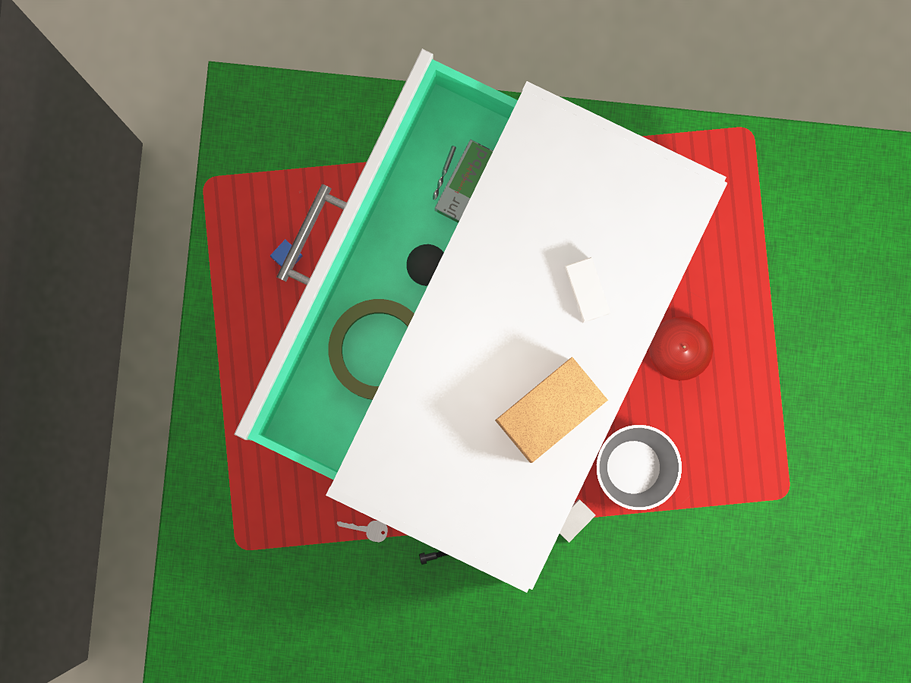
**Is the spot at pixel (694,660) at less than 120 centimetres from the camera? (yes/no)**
No

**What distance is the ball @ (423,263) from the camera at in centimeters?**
258 centimetres.

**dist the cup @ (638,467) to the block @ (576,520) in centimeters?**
approx 9 centimetres

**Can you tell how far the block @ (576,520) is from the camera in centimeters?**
Somewhere near 273 centimetres.

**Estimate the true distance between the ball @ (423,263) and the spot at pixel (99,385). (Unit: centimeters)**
Just about 105 centimetres.

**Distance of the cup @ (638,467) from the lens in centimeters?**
275 centimetres or so.

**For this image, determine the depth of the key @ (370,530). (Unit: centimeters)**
About 275 centimetres.

